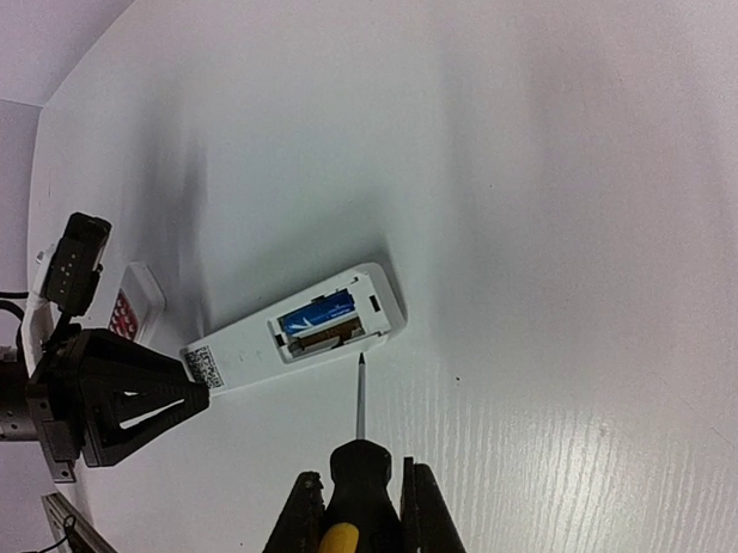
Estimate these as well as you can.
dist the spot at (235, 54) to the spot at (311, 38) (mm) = 71
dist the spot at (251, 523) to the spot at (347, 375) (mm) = 149
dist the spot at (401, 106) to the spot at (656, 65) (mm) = 120
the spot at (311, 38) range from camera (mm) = 215
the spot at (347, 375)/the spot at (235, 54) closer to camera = spot at (347, 375)
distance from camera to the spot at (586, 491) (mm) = 142
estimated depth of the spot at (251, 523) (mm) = 245
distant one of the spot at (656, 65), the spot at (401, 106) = spot at (401, 106)
